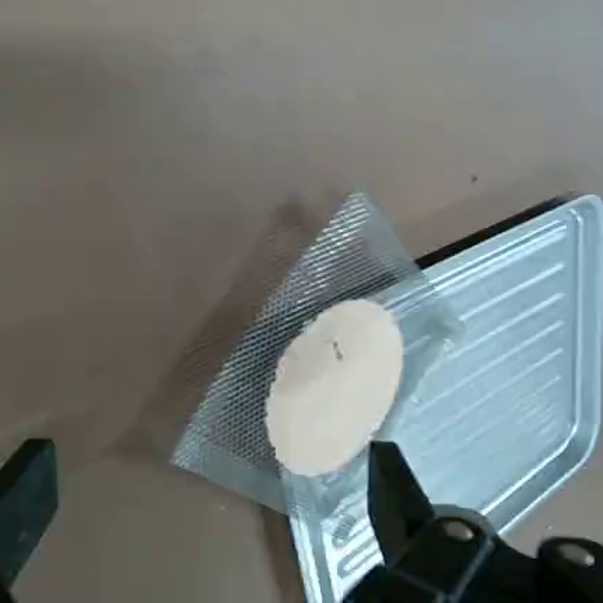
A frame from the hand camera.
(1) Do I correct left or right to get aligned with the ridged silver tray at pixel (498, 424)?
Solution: Right.
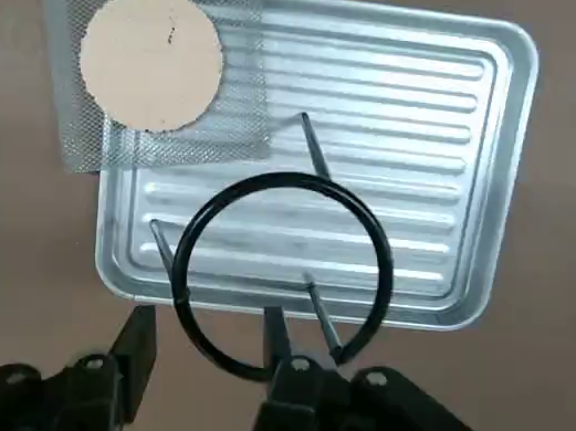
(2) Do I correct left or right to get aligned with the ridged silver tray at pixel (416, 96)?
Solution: Right.
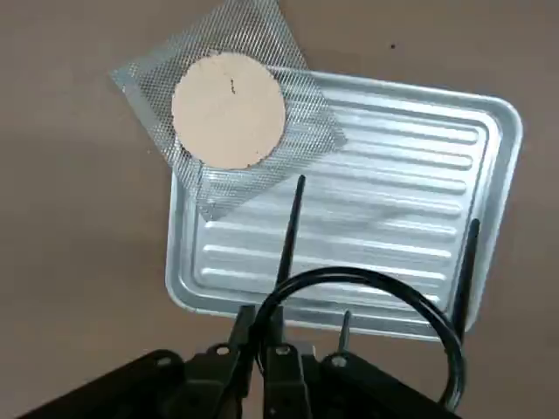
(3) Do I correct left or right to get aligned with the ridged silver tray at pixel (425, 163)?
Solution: Right.
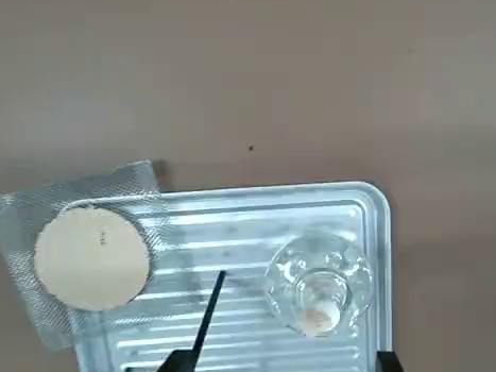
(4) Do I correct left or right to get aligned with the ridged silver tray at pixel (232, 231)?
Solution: Left.
